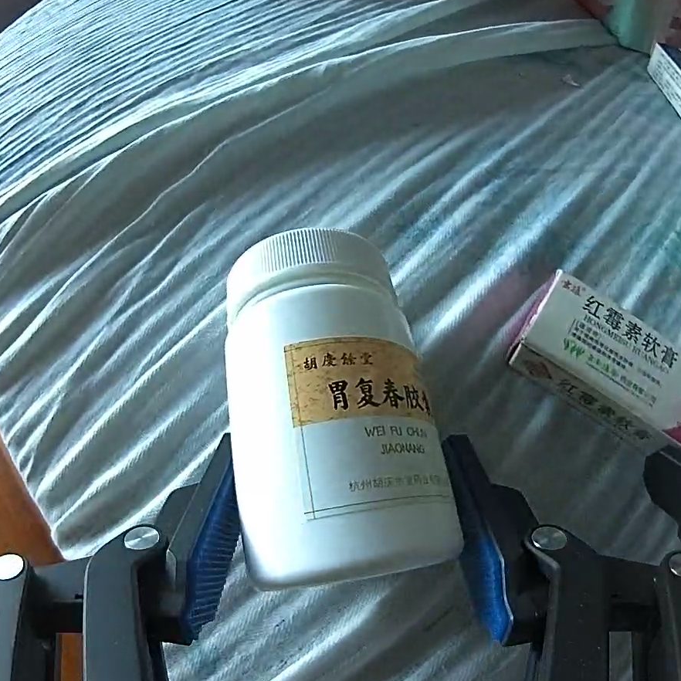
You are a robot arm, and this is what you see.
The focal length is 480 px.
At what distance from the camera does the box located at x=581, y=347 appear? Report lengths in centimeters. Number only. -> 12
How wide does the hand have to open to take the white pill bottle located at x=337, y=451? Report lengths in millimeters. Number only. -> 41
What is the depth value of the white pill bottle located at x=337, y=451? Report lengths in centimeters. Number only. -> 8
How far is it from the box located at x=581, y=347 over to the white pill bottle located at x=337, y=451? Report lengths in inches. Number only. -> 3
